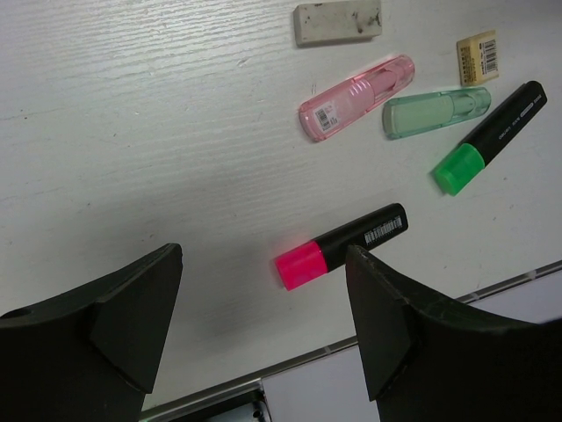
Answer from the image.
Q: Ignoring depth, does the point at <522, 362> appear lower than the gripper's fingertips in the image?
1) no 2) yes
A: 2)
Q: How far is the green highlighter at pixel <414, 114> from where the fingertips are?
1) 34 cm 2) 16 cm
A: 2)
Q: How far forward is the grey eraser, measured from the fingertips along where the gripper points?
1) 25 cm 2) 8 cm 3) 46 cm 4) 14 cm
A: 4)
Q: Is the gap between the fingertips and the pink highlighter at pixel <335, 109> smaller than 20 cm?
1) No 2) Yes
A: 2)
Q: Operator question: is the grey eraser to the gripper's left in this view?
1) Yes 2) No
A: 2)
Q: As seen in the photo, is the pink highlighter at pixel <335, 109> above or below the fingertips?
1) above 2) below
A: 1)
